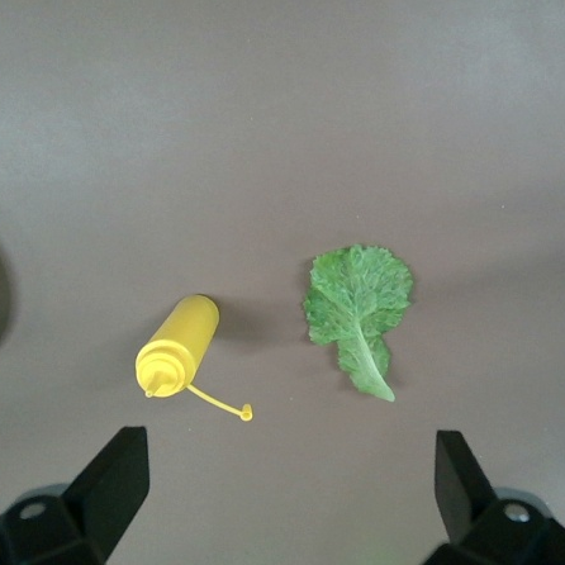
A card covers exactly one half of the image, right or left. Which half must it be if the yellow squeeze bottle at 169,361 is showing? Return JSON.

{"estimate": "right"}

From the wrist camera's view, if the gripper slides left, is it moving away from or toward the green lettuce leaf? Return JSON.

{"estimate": "away from"}

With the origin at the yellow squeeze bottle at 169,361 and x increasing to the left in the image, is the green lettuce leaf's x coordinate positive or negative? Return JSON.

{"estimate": "negative"}

